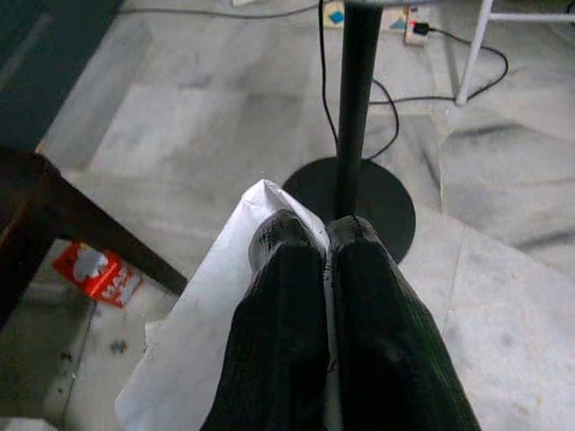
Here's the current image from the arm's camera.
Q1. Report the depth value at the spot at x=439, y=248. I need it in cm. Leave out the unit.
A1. 72.1

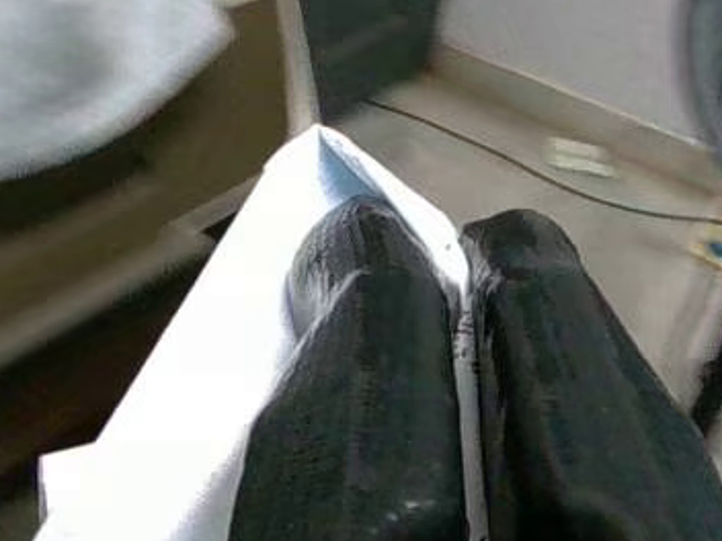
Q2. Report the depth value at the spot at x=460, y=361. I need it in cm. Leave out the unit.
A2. 8.0

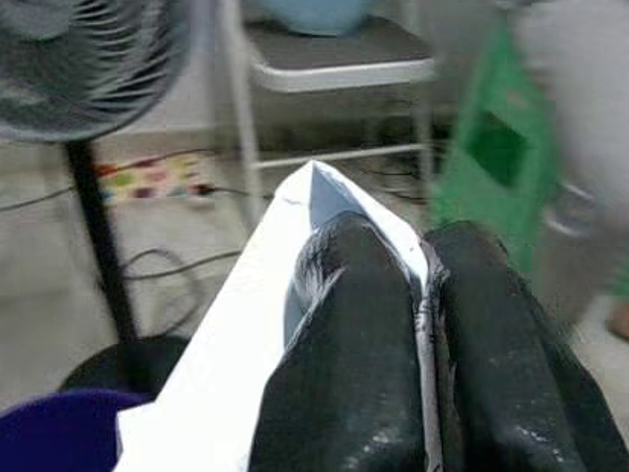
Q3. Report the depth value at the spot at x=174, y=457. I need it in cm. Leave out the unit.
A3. 9.2

